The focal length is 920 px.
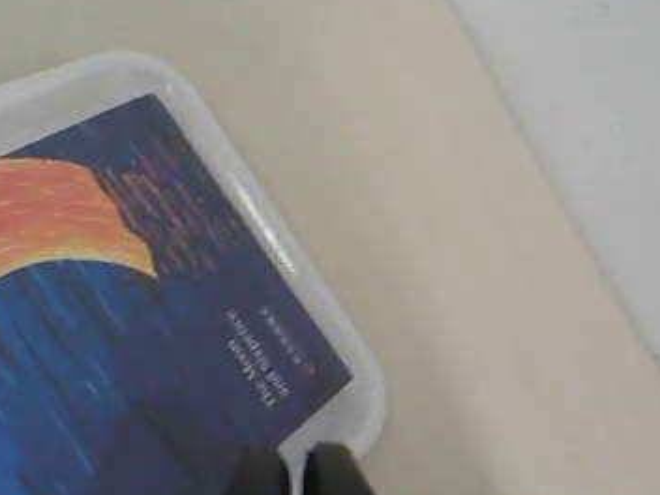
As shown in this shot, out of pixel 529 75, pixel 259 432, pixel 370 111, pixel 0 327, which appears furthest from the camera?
pixel 529 75

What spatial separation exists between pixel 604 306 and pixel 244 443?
0.247 m

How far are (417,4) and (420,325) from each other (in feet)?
0.656

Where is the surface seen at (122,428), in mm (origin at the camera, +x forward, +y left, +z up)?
(323, 73, -64)

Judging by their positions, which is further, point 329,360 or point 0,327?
point 329,360

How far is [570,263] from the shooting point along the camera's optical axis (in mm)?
510

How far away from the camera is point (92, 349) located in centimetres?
32.9

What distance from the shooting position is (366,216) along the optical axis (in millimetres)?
439

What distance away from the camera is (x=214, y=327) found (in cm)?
36.3

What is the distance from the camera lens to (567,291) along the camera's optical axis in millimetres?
498

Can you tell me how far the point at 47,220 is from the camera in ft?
1.117

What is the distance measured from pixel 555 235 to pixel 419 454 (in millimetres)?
174

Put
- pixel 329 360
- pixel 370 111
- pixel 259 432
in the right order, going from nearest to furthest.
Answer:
pixel 259 432, pixel 329 360, pixel 370 111

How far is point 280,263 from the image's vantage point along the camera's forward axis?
394 millimetres

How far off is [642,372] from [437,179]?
155mm

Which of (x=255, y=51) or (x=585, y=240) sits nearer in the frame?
(x=255, y=51)

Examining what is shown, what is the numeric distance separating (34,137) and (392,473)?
0.198m

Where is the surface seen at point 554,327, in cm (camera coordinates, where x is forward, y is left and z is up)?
(48.1, -11.6, -4.1)

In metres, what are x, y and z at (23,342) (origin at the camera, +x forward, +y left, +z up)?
(0.315, 0.105, -0.033)

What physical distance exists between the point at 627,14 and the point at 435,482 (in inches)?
9.97

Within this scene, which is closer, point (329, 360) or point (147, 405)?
point (147, 405)

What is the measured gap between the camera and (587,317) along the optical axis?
1.635 ft

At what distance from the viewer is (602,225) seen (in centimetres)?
51.6
